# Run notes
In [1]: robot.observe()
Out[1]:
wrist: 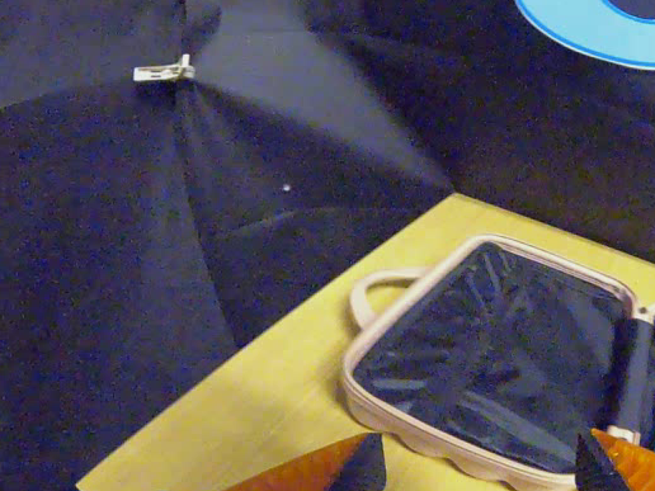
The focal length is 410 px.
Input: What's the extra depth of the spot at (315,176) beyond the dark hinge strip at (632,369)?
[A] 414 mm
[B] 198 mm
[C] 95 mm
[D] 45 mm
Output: A
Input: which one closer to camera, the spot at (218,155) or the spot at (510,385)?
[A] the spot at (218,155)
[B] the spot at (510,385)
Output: B
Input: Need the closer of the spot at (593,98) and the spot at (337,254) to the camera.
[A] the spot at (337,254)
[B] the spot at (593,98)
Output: B
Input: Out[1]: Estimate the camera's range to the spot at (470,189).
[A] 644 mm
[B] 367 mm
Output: A
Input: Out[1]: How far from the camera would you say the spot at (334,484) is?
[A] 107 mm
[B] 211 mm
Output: A
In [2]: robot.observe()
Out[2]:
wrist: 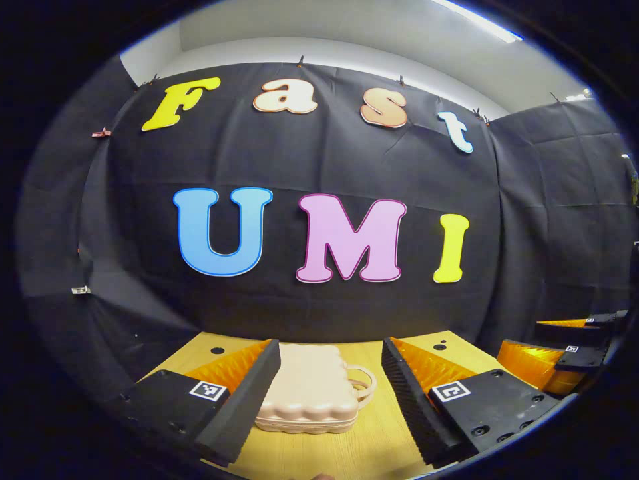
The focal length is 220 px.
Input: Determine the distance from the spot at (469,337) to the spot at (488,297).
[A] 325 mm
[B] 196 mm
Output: B
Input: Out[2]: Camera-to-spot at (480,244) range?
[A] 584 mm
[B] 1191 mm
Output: A
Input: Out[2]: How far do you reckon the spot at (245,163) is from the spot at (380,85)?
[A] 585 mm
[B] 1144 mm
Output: A
